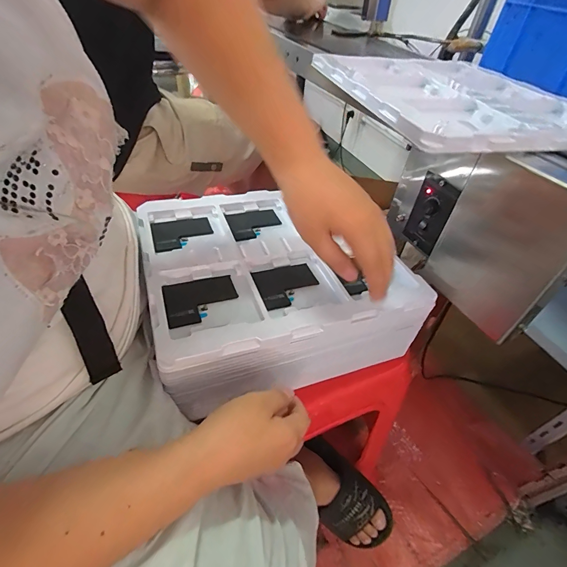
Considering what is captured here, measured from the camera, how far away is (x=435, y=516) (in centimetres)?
73.8

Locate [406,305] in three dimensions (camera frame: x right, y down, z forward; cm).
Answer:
(14.1, 2.6, 38.4)

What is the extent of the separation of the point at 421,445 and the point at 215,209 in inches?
30.26

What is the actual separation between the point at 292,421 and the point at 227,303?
14.2 centimetres

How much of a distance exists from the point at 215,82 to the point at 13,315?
8.82 inches

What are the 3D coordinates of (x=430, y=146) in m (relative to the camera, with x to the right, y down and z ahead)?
(0.126, -0.117, 0.286)

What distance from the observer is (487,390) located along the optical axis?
3.239ft

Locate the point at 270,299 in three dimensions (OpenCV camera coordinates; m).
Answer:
(-0.015, 0.018, 0.375)

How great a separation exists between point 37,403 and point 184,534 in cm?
14.7

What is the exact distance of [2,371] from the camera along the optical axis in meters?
0.168

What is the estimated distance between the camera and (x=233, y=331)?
32.8 cm

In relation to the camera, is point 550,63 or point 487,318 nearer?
point 487,318

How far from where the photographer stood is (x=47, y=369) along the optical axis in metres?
0.252

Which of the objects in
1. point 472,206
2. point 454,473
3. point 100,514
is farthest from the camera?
point 454,473

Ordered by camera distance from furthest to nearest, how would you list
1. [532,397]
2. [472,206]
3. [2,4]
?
[532,397]
[472,206]
[2,4]

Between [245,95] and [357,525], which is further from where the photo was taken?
[357,525]

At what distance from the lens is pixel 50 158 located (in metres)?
0.197

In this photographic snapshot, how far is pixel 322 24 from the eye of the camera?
2.994ft

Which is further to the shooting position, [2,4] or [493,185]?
[493,185]

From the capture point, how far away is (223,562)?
0.805ft

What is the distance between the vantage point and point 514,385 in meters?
0.999

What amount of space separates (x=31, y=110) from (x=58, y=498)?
8.85 inches

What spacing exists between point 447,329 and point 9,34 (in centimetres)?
125.1
